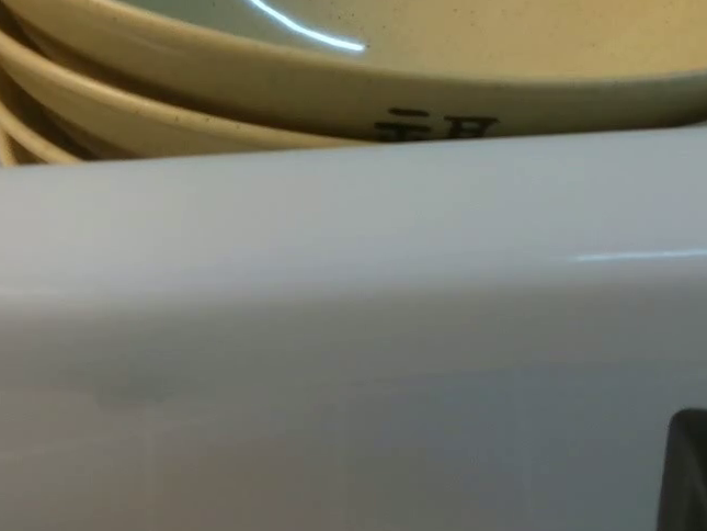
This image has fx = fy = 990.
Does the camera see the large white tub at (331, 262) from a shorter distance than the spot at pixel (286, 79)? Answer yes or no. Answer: Yes
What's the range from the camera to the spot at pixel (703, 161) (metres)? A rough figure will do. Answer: 0.13
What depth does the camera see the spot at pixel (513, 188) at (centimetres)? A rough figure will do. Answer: 13
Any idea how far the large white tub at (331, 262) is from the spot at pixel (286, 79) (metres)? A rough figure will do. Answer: 0.06
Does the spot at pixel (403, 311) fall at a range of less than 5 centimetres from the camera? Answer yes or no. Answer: No
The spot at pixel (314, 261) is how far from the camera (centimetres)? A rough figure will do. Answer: 12
